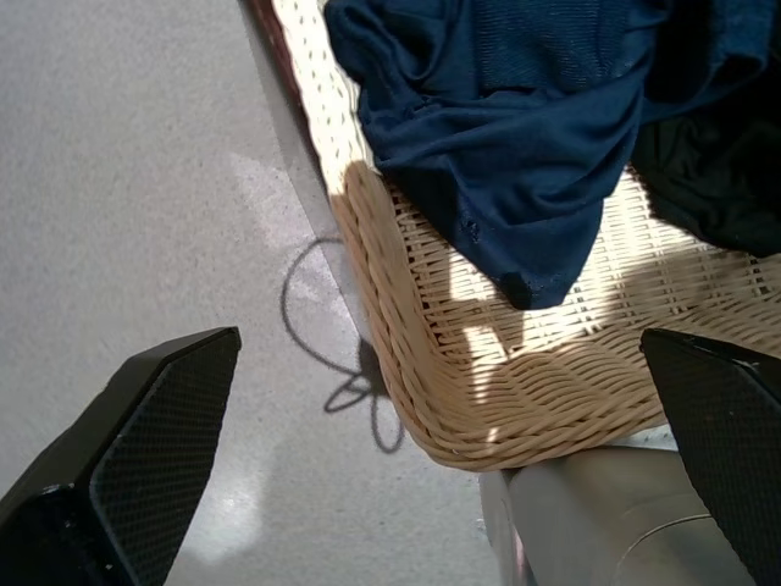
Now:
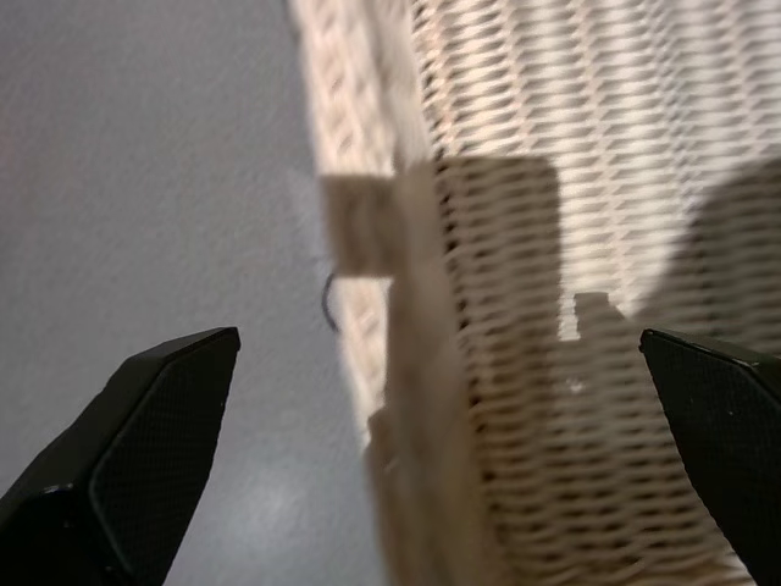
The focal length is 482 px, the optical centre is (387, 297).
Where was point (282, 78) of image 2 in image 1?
[214, 71]
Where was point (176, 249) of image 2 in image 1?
[132, 237]
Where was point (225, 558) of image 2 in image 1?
[215, 511]
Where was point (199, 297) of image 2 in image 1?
[160, 278]
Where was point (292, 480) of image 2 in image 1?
[268, 429]
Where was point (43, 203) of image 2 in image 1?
out of view
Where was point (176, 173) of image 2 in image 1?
[123, 167]
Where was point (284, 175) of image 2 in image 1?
[227, 158]
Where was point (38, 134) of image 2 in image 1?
out of view
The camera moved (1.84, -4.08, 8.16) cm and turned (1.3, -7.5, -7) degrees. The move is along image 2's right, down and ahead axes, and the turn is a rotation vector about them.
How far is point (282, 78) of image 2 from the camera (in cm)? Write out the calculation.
Same point in image 1: (214, 71)
Lens distortion: small
With the camera's turn undone = (214, 71) rotated by (-1.3, 7.5, 7) degrees = (310, 77)
Parallax in x = 310 - 282 = 28 px
Pixels from centre = 310 - 387 = -77 px
Depth = (focal length * move right - pixels from centre * move ahead) / parallax = (482 * 1.84 - (-77) * 8.16) / 28 = (886.88 - (-628.32)) / 28 = 1515.2 / 28 = 54.1 cm
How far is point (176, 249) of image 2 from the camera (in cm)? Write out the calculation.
Same point in image 1: (132, 237)
Lens distortion: small
With the camera's turn undone = (132, 237) rotated by (-1.3, 7.5, 7) degrees = (216, 226)
Parallax in x = 216 - 176 = 40 px
Pixels from centre = 216 - 387 = -171 px
Depth = (focal length * move right - pixels from centre * move ahead) / parallax = (482 * 1.84 - (-171) * 8.16) / 40 = (886.88 - (-1395.36)) / 40 = 2282.24 / 40 = 57.1 cm
